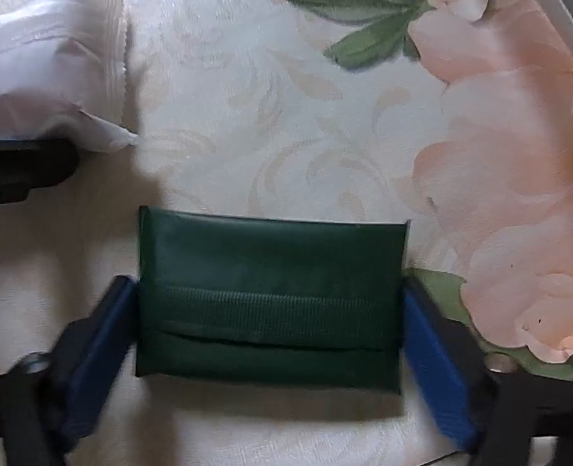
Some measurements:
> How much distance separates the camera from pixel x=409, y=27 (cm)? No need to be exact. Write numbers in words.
Fourteen centimetres.
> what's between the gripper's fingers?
a dark green packet
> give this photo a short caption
gripper at a packet on floral cloth
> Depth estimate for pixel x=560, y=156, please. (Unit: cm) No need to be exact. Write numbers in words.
Twelve centimetres.
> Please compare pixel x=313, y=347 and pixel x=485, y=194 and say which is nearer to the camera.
Pixel x=313, y=347.
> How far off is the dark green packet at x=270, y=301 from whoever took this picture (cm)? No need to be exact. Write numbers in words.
Eleven centimetres.
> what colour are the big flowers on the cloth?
they're a soft peachy pink.
